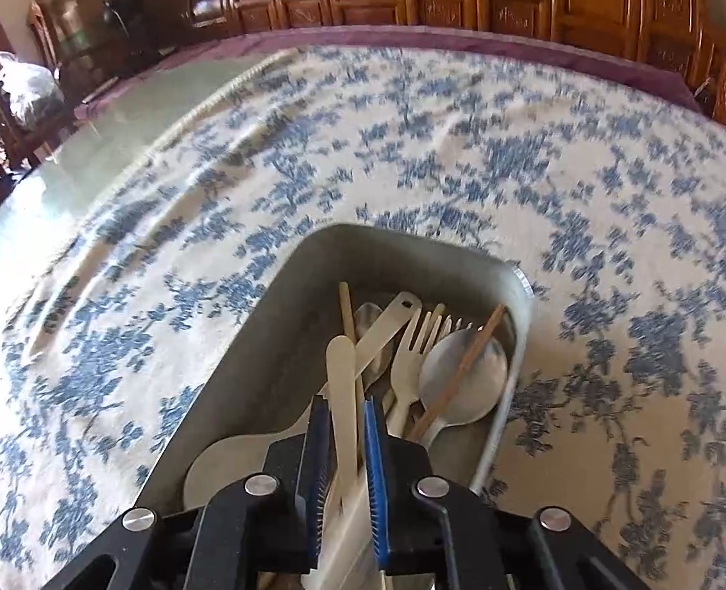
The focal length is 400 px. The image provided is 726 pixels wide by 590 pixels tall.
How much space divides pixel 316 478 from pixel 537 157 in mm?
341

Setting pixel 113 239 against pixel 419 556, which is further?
pixel 113 239

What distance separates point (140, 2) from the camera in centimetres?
121.3

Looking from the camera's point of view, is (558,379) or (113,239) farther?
(113,239)

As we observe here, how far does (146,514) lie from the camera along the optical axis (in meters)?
0.061

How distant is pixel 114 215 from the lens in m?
0.350

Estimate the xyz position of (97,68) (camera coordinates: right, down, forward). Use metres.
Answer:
(-1.083, -0.965, 1.165)

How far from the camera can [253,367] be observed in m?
0.189

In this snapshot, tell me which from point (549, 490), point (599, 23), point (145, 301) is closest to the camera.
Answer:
point (549, 490)

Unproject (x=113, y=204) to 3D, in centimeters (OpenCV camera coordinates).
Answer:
(-27.5, -10.3, 36.7)

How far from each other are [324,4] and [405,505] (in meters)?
1.452

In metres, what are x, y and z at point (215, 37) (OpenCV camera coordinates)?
(-0.597, -1.081, 1.305)

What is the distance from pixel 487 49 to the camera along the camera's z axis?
2.676ft

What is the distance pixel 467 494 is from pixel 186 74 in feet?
2.758

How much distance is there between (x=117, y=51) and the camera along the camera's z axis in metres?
1.201

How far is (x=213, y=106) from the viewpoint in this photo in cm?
48.5

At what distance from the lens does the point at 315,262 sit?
21.6cm

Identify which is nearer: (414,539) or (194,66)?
(414,539)

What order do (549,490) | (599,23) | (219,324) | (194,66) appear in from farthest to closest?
(599,23) → (194,66) → (219,324) → (549,490)

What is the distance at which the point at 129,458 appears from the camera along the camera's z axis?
0.193 m

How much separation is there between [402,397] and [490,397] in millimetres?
44

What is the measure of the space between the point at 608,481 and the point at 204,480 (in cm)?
19.9

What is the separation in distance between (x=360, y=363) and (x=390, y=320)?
33 mm
